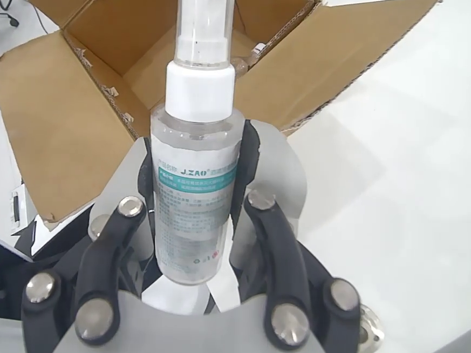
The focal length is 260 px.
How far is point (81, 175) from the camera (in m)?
0.27
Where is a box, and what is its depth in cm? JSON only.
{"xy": [76, 93], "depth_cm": 33.0}
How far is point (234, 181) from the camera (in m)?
0.11
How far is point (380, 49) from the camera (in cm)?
15.4
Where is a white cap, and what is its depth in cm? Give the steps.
Position in the image: (199, 93)
Edge pixels: (175, 47), (230, 50)
Apparent size = sqrt((230 - 175)^2 + (50 - 47)^2) = 55 px
Physical size: about 1.9 cm
Distance = focal length * physical size / apparent size = 260 * 1.9 / 55 = 9.0 cm
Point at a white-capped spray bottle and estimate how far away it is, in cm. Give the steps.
Position in the image: (197, 129)
Edge pixels: (150, 122), (241, 137)
Apparent size = sqrt((241 - 150)^2 + (137 - 122)^2) = 92 px
Physical size: about 3.5 cm
Distance = focal length * physical size / apparent size = 260 * 3.5 / 92 = 9.9 cm
